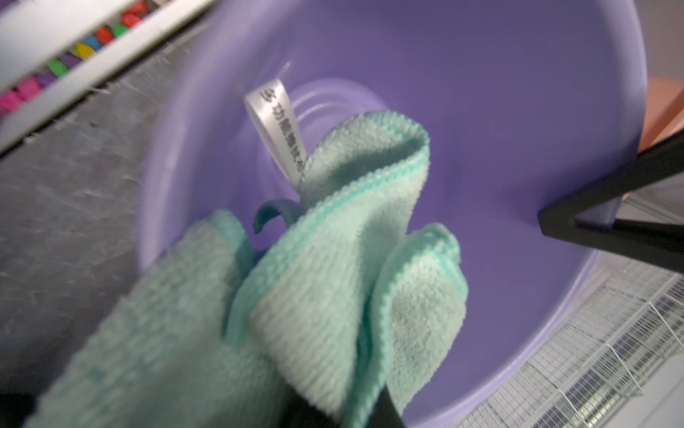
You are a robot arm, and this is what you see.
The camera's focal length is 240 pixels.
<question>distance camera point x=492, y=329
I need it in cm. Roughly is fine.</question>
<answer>~14 cm</answer>
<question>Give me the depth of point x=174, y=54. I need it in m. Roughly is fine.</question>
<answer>~0.16 m</answer>
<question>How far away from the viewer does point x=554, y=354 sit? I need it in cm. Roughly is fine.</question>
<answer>~58 cm</answer>
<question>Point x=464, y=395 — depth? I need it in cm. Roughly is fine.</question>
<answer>~13 cm</answer>
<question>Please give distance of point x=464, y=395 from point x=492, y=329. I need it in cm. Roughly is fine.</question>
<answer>~4 cm</answer>
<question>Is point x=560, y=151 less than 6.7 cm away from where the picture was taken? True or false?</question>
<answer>False</answer>
